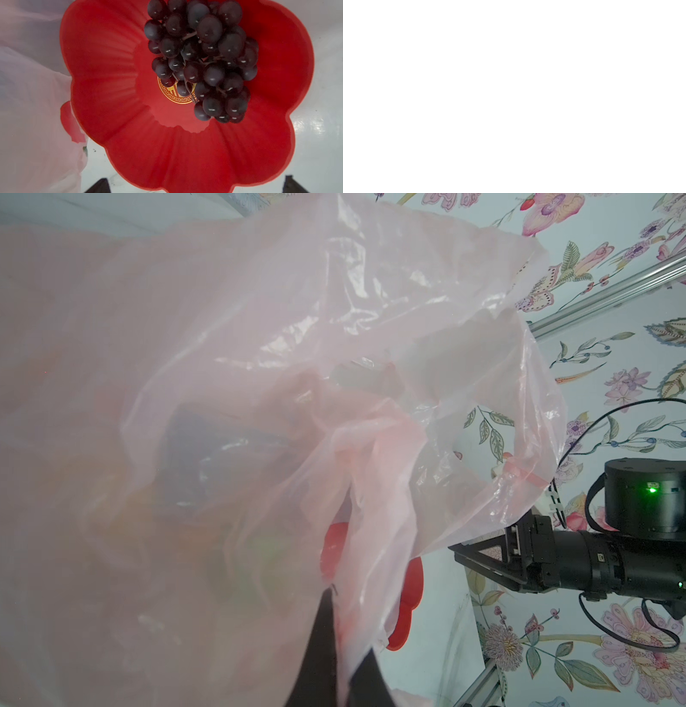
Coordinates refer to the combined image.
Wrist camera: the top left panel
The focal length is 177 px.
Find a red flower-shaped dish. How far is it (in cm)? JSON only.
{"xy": [195, 157], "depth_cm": 22.2}
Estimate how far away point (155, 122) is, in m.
0.24
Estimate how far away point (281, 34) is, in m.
0.13
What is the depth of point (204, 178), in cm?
20.7
